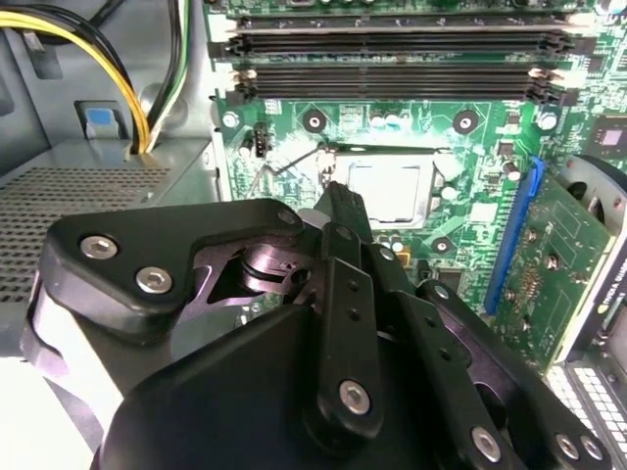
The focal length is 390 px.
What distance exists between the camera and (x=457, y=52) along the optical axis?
172 millimetres

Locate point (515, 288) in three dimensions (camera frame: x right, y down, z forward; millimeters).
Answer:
(113, 31, 214)

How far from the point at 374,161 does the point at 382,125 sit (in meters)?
0.02

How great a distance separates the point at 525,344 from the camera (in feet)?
0.66

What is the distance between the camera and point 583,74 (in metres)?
0.16

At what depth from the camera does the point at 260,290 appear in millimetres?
111

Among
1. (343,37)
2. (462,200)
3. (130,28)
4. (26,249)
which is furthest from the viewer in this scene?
(462,200)

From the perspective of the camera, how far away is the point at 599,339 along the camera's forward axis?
0.866 ft

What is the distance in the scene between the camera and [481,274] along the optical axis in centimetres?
24.4

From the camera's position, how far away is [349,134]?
0.658ft

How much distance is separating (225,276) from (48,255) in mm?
49

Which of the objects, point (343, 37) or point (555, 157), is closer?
point (343, 37)

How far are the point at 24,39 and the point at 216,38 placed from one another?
0.10 metres

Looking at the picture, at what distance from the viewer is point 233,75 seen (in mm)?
175

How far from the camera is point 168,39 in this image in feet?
0.62

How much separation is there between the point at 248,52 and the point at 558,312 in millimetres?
183

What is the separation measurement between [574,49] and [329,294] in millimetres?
153

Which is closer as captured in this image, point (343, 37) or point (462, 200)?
point (343, 37)

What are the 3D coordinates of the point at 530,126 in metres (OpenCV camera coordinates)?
(0.108, -0.053, 0.190)

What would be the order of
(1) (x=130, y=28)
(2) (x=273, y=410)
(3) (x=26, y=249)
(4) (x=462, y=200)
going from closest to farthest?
(2) (x=273, y=410)
(3) (x=26, y=249)
(1) (x=130, y=28)
(4) (x=462, y=200)

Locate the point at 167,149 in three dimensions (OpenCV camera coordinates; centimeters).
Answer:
(-7.7, -4.4, 20.5)

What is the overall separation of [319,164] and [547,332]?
0.454ft
